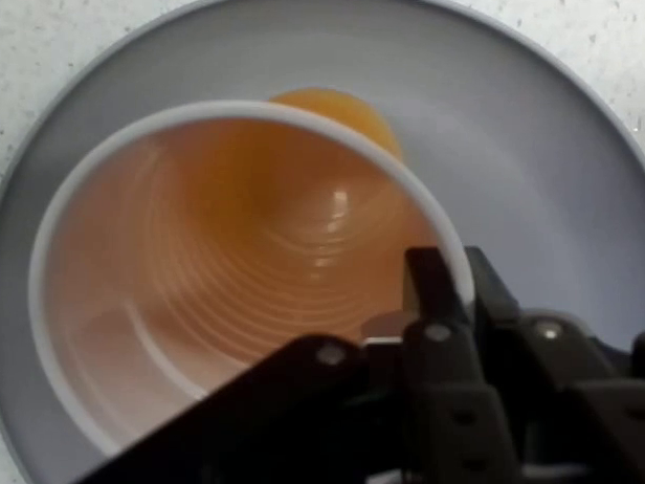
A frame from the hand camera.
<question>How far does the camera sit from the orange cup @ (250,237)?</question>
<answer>23.5 centimetres from the camera.</answer>
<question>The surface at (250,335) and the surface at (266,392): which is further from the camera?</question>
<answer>The more distant is the surface at (250,335).</answer>
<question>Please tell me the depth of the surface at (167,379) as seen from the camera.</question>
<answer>20.5 centimetres, roughly.</answer>
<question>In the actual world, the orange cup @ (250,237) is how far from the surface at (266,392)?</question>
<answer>Around 12.7 centimetres, point to point.</answer>
